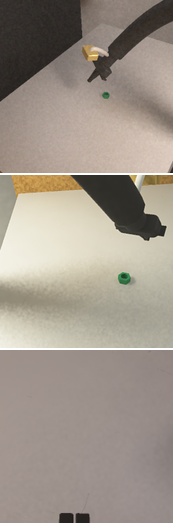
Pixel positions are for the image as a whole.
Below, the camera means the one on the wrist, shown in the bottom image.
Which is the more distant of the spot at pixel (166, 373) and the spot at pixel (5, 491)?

The spot at pixel (166, 373)

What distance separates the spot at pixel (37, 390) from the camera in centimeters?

23.2 cm

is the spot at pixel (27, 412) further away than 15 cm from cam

Yes

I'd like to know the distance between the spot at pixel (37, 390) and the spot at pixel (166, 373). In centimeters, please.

9.8 cm

